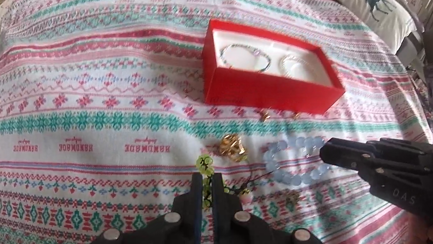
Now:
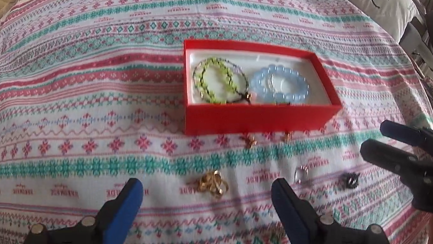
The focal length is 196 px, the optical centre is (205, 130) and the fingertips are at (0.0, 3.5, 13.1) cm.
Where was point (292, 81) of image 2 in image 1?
[300, 68]
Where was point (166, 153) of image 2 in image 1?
[187, 116]
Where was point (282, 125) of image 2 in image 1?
[292, 104]
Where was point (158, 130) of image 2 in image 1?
[180, 95]
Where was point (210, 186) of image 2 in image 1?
[228, 151]
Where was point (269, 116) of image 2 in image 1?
[284, 91]
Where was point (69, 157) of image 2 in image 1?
[88, 110]
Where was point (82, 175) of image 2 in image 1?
[100, 128]
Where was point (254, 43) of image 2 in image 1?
[269, 31]
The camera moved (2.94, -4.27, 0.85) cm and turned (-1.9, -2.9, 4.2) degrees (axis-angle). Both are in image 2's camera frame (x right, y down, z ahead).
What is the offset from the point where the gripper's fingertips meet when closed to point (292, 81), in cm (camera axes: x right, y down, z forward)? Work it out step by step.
In image 1: (300, 68)
Lens distortion: too large to triangulate
Estimated depth ≈ 21.6 cm
Right of the camera ≈ 10.5 cm
Down from the camera ≈ -6.0 cm
From the fingertips = (right, down, depth) − fingertips = (10.5, -6.0, 21.6) − (0.0, 3.5, 13.1) = (10.5, -9.5, 8.5) cm
Between the fingers? no
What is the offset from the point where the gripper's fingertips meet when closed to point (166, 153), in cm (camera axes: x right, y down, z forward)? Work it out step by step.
In image 1: (187, 116)
Lens distortion: small
Corrected for the turn = (187, 116) rotated by (1.9, 2.9, -4.2) degrees = (196, 111)
Disparity in y = 111 − 153 = -42 px
Pixels from centre = 111 − 130 = -19 px
Depth = (focal length × move down − pixels from centre × move ahead) ÷ disparity = (196 × (-4.27) − (-19) × 0.85) ÷ (-42) = (-836.92 − (-16.15)) ÷ (-42) = -820.77 ÷ (-42) = 19.5 cm
Right of the camera = (x − centre x) × depth ÷ focal length = (166 − 205) × 19.5 ÷ 196 = -3.9 cm
Down from the camera = (y − centre y) × depth ÷ focal length = (153 − 130) × 19.5 ÷ 196 = 2.3 cm
From the fingertips = (right, down, depth) − fingertips = (-3.9, 2.3, 19.5) − (0.0, 3.5, 13.1) = (-3.9, -1.2, 6.4) cm
Between the fingers? no
